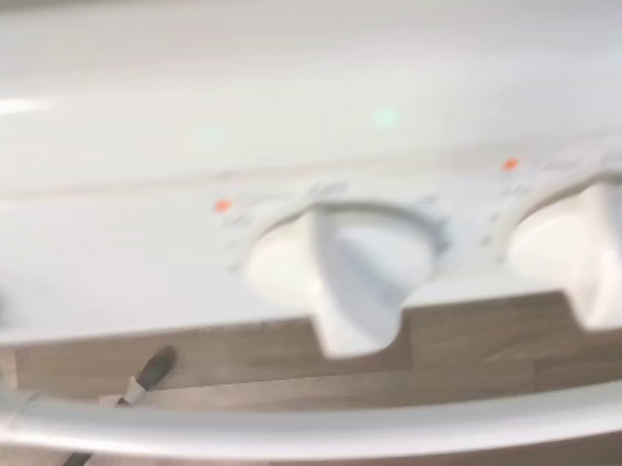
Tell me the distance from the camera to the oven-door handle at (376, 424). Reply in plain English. The oven-door handle at (376, 424) appears at a camera distance of 12.7 inches.
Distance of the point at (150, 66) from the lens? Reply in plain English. The estimated depth of the point at (150, 66) from the camera is 7.1 inches.
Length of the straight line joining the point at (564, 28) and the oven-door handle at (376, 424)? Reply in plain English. Straight-line distance, the point at (564, 28) to the oven-door handle at (376, 424): 7.4 inches.
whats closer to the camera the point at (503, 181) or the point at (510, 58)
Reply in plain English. Measured from the camera, the closer of the point at (503, 181) and the point at (510, 58) is the point at (510, 58).
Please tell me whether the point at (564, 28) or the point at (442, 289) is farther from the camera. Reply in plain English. Of the point at (564, 28) and the point at (442, 289), the camera is farther from the point at (442, 289).
